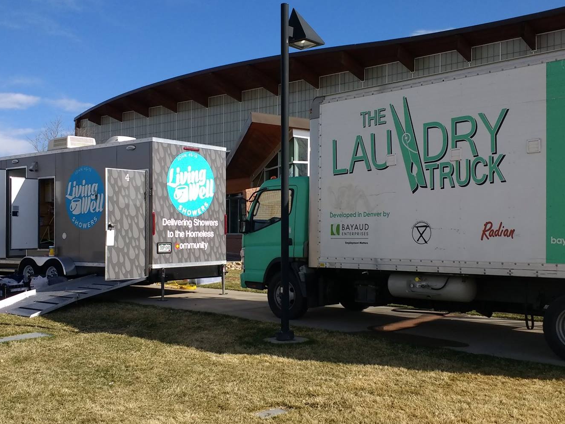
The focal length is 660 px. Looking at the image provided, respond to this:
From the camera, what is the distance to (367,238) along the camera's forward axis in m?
9.78

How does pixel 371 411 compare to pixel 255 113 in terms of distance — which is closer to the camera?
pixel 371 411

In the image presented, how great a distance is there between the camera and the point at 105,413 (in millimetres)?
5711

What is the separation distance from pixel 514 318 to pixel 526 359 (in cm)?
383

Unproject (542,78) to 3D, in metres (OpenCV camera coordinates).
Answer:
(3.09, -1.58, 7.90)

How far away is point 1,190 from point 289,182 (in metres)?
8.11

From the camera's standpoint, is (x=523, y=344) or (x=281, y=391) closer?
(x=281, y=391)

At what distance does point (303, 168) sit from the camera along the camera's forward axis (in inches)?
907

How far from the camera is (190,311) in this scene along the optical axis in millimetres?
12253

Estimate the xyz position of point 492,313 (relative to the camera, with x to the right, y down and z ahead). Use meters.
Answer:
(3.47, 1.69, 10.96)

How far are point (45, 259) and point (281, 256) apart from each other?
23.8 ft

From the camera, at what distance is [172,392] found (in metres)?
6.44

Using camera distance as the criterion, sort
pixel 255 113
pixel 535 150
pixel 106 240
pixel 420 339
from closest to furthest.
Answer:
pixel 535 150 < pixel 420 339 < pixel 106 240 < pixel 255 113

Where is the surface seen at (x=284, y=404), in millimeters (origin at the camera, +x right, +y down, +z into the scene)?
(17, 1748, 6000)

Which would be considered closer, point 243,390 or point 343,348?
point 243,390

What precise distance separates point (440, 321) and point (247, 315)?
3.41 m

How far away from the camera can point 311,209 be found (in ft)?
35.4

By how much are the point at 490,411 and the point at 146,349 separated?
4.61 m

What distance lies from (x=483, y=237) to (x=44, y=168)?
10643mm

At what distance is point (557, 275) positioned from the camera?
7.71 m

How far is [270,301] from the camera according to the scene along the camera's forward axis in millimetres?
11504

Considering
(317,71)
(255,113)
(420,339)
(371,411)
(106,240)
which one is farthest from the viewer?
(317,71)

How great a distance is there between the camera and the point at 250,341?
366 inches
